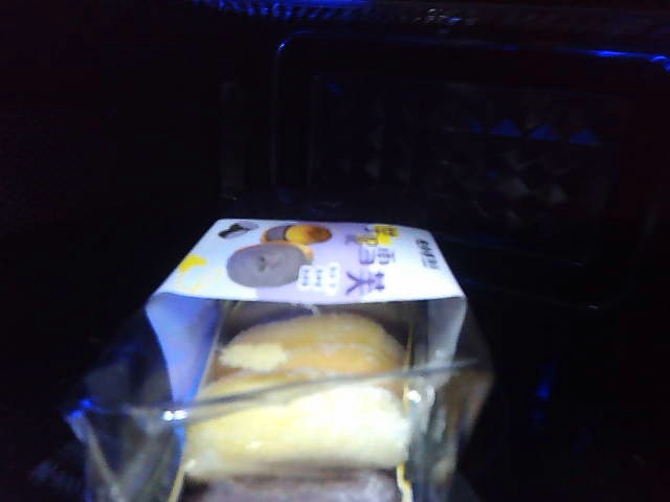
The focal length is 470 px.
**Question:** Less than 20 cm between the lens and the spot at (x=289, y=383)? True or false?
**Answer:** true

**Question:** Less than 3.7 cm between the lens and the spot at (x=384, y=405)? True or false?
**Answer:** false

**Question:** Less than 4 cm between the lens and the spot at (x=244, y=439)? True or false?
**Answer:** false

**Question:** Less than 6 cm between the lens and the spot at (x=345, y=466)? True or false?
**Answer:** false

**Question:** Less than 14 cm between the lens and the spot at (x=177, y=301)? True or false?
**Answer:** true

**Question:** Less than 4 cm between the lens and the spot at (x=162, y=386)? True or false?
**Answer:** false

